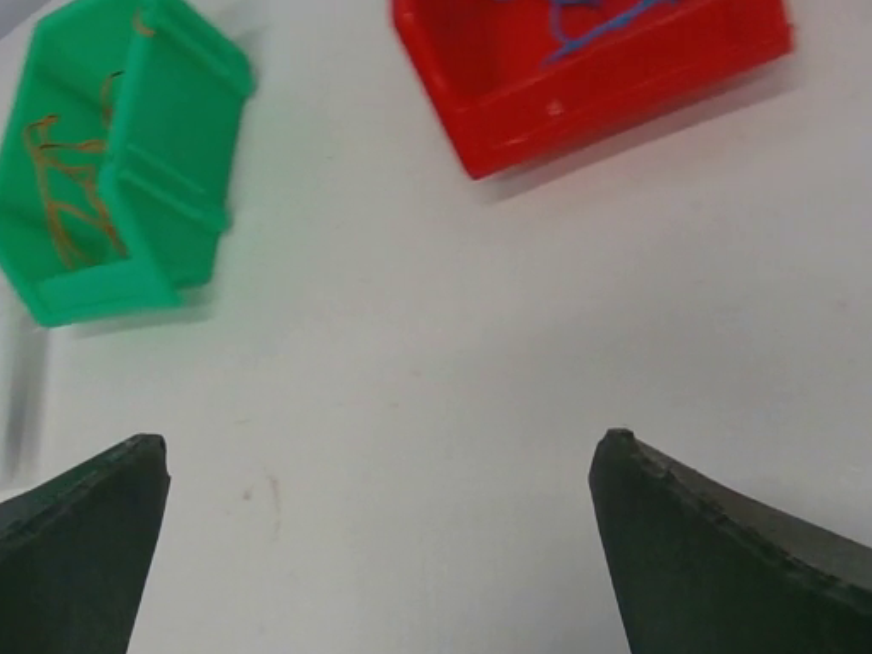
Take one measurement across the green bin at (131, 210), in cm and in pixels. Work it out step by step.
Actual size ≈ 13.3 cm
Edges: (12, 111), (229, 175)
Size in pixels = √((229 - 12)² + (175 - 111)²) = 226 px
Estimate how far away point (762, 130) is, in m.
0.261
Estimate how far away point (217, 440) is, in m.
0.366
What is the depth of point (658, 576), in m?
0.115
